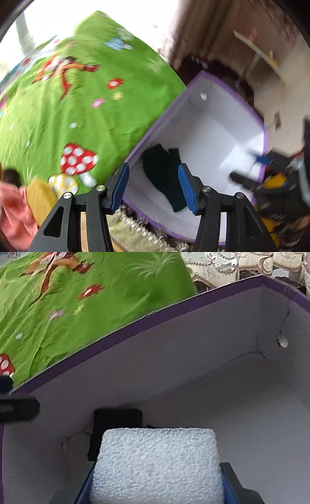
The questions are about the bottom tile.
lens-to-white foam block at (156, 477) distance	10.1 cm
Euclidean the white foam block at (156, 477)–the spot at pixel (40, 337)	23.8 cm
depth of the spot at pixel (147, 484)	9.9 cm
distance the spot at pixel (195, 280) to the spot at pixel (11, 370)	89.1 cm
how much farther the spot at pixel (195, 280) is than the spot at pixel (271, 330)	71.7 cm
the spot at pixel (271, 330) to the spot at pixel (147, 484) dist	23.6 cm
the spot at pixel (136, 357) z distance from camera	24.8 cm
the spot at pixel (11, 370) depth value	25.5 cm
